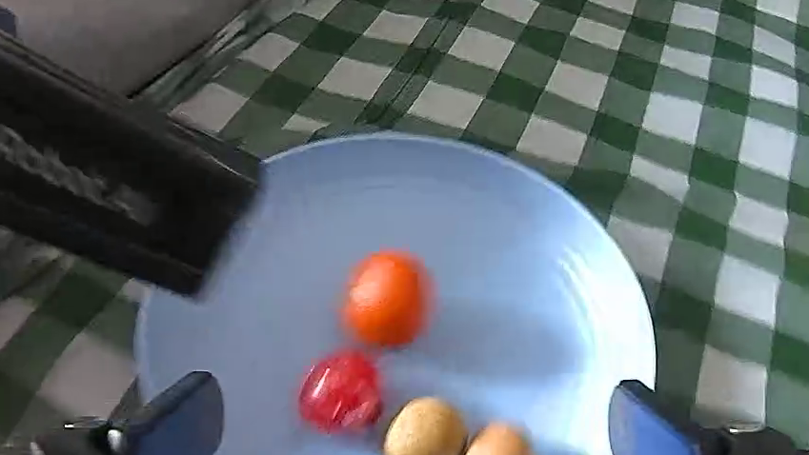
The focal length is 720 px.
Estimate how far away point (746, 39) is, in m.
0.448
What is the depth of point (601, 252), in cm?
29.5
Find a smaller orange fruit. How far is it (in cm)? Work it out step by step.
Pixel: (385, 309)
Opposite edges: (380, 346), (394, 252)
Apparent size = sqrt((394 - 380)**2 + (346 - 252)**2) = 95 px
Actual size ~ 3.6 cm
Depth = focal length * actual size / apparent size = 720 * 3.6 / 95 = 27.3 cm
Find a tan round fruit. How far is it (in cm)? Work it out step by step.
Pixel: (427, 434)
Opposite edges: (385, 434), (466, 434)
Apparent size = 466 - 385 = 81 px
Actual size ~ 2.7 cm
Depth = focal length * actual size / apparent size = 720 * 2.7 / 81 = 24.0 cm
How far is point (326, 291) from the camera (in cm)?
29.2
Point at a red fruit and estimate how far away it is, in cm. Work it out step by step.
Pixel: (342, 386)
Opposite edges: (298, 394), (380, 388)
Apparent size = sqrt((380 - 298)**2 + (394 - 388)**2) = 82 px
Actual size ~ 2.9 cm
Depth = focal length * actual size / apparent size = 720 * 2.9 / 82 = 25.5 cm
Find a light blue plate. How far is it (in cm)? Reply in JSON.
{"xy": [538, 322], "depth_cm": 28.8}
